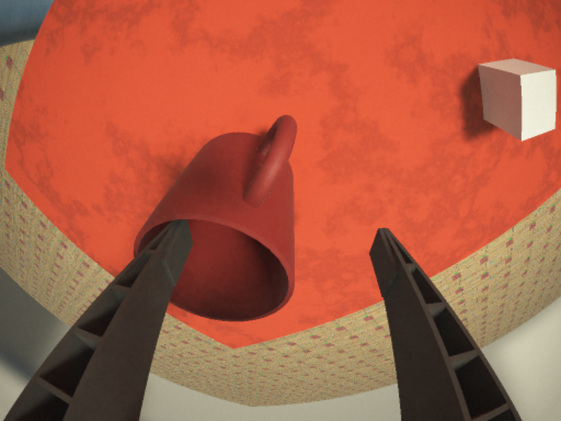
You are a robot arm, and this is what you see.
Question: Length of the straight line joining the cube at (518, 98) and the point at (350, 110)? A rough figure will do.
Answer: The cube at (518, 98) and the point at (350, 110) sit about 13 cm from each other.

Question: Out of the cube at (518, 98) and the point at (73, 86), which one is the farther away?
Answer: In this photo, of the cube at (518, 98) and the point at (73, 86), the more distant one is the point at (73, 86).

Question: Is the distance from the camera to the point at (141, 139) greater than the distance to the point at (232, 58)? Return a boolean.
Answer: true

Question: What's the as-the-crow-flies distance from the mug at (225, 253) to the point at (8, 175)? A rough figure will do.
Answer: The actual distance between the mug at (225, 253) and the point at (8, 175) is close to 216 cm.

Question: Pick the farther one: the point at (8, 175) or the mug at (225, 253).
Answer: Depth comparison of the point at (8, 175) and the mug at (225, 253): the farther is the point at (8, 175).

Question: Distance of the point at (73, 86) relative to the point at (232, 58)? A rough figure will do.
Answer: A string stretched from the point at (232, 58) to the point at (73, 86) would measure 16 cm.

